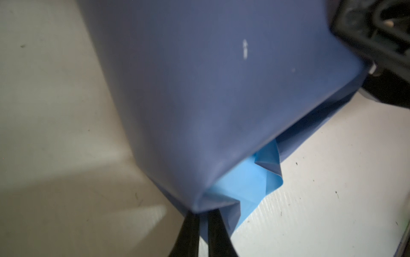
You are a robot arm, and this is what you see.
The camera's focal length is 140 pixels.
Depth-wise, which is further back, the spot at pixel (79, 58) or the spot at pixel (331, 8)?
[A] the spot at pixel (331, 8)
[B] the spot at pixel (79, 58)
[B]

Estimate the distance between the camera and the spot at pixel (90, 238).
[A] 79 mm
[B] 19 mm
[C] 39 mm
[A]

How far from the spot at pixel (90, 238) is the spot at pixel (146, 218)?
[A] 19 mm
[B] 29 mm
[B]

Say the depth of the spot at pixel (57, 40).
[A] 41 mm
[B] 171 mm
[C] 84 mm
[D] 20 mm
[C]

